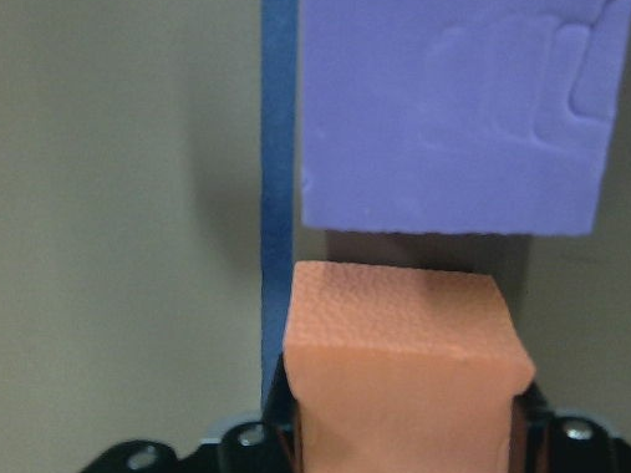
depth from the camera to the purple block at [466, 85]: 10.9 centimeters.
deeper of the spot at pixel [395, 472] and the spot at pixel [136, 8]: The spot at pixel [136, 8].
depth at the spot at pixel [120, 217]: 18.6 centimeters.
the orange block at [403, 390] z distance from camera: 13.3 centimeters.
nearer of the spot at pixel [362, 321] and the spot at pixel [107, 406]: The spot at pixel [362, 321].
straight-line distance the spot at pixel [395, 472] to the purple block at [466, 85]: 9.2 centimeters.
